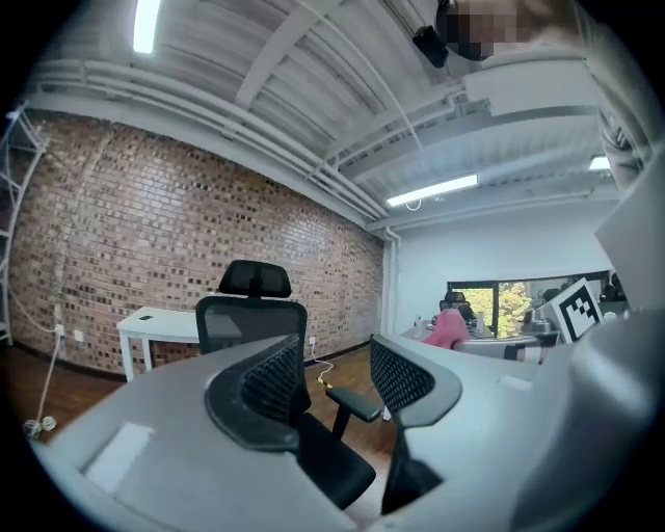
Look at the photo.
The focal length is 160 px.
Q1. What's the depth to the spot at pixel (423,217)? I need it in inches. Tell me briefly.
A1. The spot at pixel (423,217) has a depth from the camera of 92.7 in.

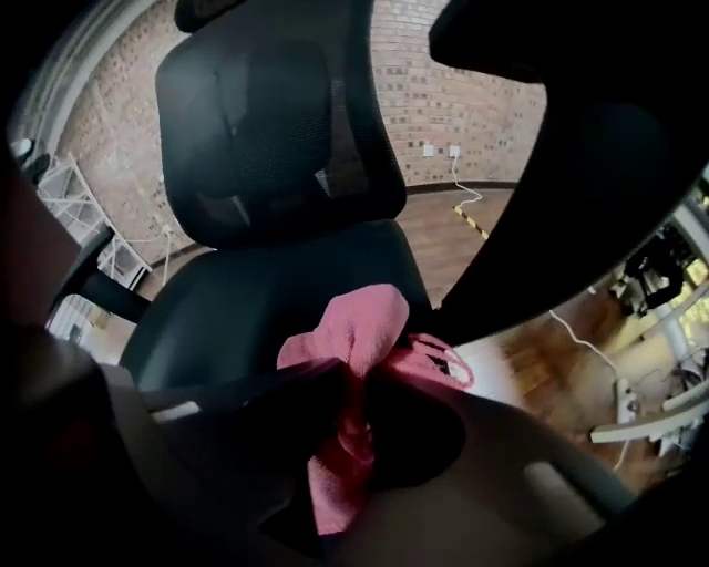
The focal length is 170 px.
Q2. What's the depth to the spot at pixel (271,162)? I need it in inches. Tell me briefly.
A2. The spot at pixel (271,162) has a depth from the camera of 7.8 in.

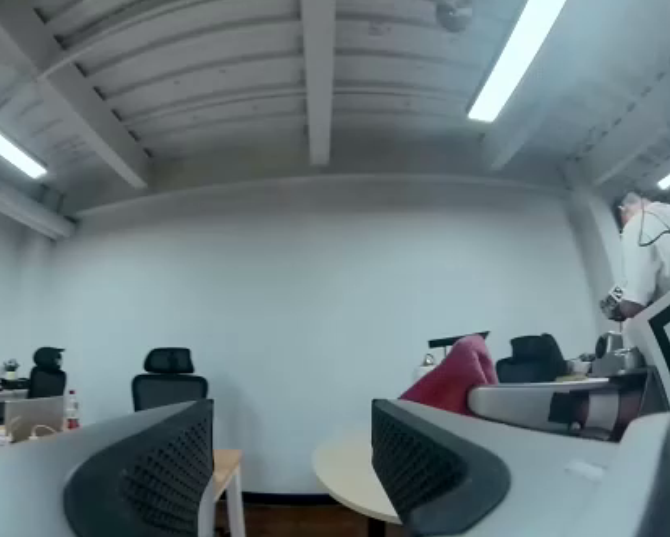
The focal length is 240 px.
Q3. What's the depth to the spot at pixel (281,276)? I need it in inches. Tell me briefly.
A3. The spot at pixel (281,276) has a depth from the camera of 73.4 in.

